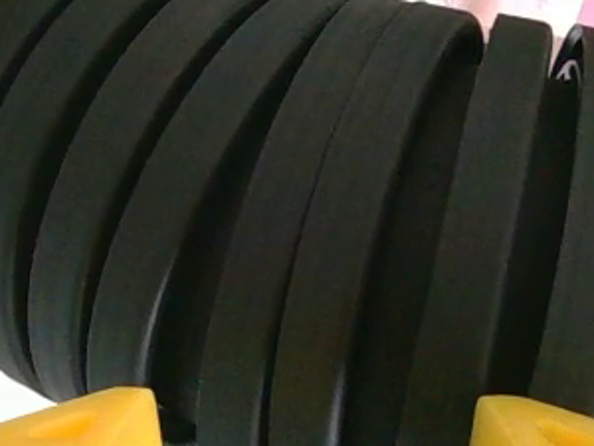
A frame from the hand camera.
### Does the spot at (454, 326) lie farther from the camera than the spot at (501, 20)?
no

### What is the depth value of the spot at (161, 294) in mm?
The distance between the camera and the spot at (161, 294) comes out to 101 millimeters.

### What depth does the camera see the spot at (579, 411) at in mm?
The scene depth at the spot at (579, 411) is 87 millimeters.

### Find the distance between the spot at (501, 20) and the spot at (396, 54). (in mm)
The direct distance between the spot at (501, 20) and the spot at (396, 54) works out to 20 millimeters.

### At what distance from the camera does the spot at (396, 54) appear in mm?
From where the picture was taken, the spot at (396, 54) is about 105 millimeters away.

### Find the distance between the spot at (369, 92) and the spot at (579, 411). (in mm)
Straight-line distance, the spot at (369, 92) to the spot at (579, 411): 47 millimeters.

### What is the distance between the camera and the spot at (369, 92) in mm?
The image puts the spot at (369, 92) at a depth of 101 millimeters.

### Estimate the camera's range to the spot at (513, 246). (in mm)
In this image, the depth of the spot at (513, 246) is roughly 93 millimeters.

